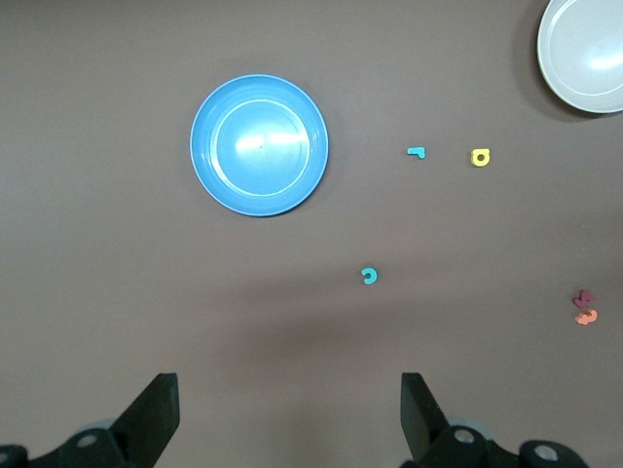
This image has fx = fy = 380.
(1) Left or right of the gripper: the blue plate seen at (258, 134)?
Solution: The answer is left.
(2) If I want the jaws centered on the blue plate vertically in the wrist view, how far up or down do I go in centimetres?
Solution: Moving 17.9cm up aligns it.
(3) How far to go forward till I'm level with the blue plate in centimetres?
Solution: Roughly 40.1cm ahead of the tips.
